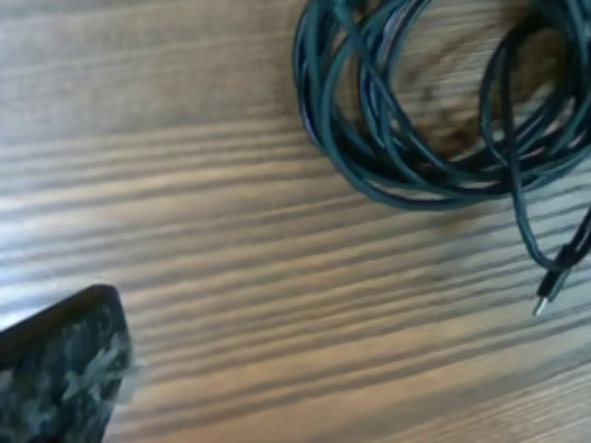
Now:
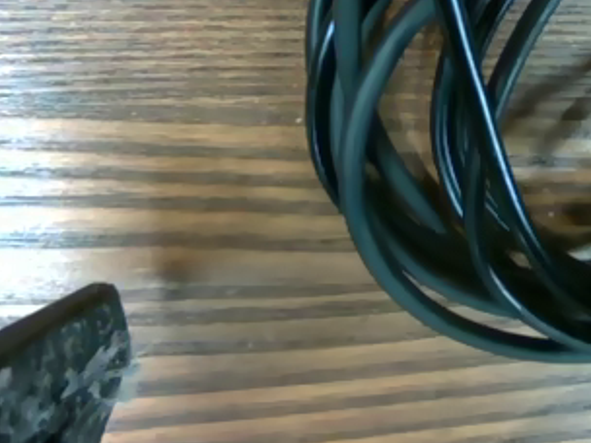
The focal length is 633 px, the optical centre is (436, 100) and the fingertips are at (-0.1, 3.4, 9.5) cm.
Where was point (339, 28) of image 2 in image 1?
[309, 64]
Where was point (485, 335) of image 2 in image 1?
[411, 202]
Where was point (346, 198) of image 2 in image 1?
[327, 144]
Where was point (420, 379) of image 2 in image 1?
[377, 245]
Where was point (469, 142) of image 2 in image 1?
[379, 107]
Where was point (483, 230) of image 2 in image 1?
[399, 151]
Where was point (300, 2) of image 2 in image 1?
[287, 56]
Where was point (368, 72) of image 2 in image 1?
[327, 83]
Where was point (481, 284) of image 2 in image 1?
[403, 176]
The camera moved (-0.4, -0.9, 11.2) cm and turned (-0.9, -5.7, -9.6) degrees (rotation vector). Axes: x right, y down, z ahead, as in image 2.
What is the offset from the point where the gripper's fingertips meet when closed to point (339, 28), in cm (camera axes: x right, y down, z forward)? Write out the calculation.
Match in image 1: (309, 64)
Lens distortion: too large to triangulate
Depth ≈ 9.0 cm
Right of the camera = (x - centre x) × depth / focal length = (339 - 436) × 9.0 / 633 = -1.4 cm
Down from the camera = (y - centre y) × depth / focal length = (28 - 100) × 9.0 / 633 = -1.0 cm
Offset = (right, down, depth) - fingertips = (-1.4, -1.0, 9.0) - (-0.1, 3.4, 9.5) = (-1.3, -4.4, -0.5) cm
Between the fingers? no
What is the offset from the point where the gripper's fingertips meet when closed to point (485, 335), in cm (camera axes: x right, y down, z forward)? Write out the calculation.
Match in image 1: (411, 202)
Lens distortion: small
Corrected for the turn = (411, 202) rotated by (0.9, 5.7, 9.6) degrees = (458, 192)
Disparity in y = 192 - 335 = -143 px
Pixels from centre = 192 - 100 = 92 px
Depth = (focal length × move down - pixels from centre × move ahead) / disparity = (633 × (-0.9) - 92 × 11.2) / (-143) = (-569.7 - 1030.4) / (-143) = -1600.1 / (-143) = 11.2 cm
Right of the camera = (x - centre x) × depth / focal length = (485 - 436) × 11.2 / 633 = 0.9 cm
Down from the camera = (y - centre y) × depth / focal length = (335 - 100) × 11.2 / 633 = 4.2 cm
Offset = (right, down, depth) - fingertips = (0.9, 4.2, 11.2) - (-0.1, 3.4, 9.5) = (1.0, 0.8, 1.7) cm
Between the fingers? maybe
